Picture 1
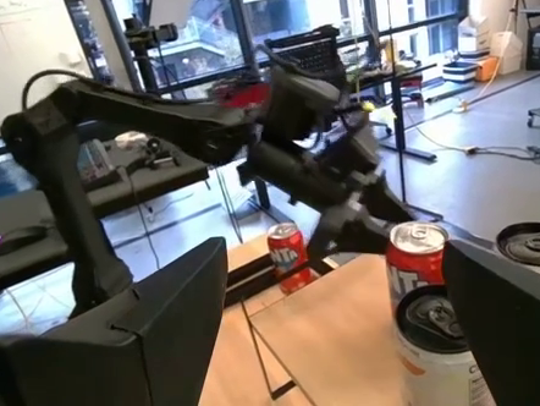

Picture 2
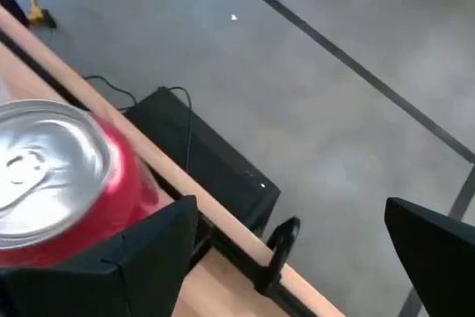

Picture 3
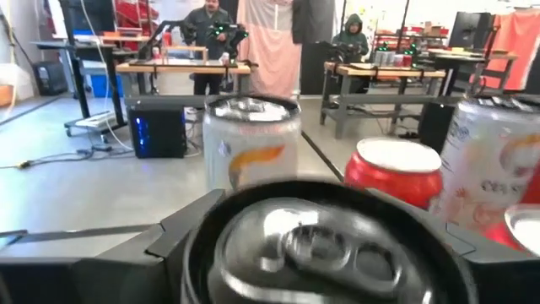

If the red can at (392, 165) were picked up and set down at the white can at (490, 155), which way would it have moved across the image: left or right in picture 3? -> right
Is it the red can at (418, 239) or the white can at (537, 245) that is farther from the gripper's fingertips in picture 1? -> red can
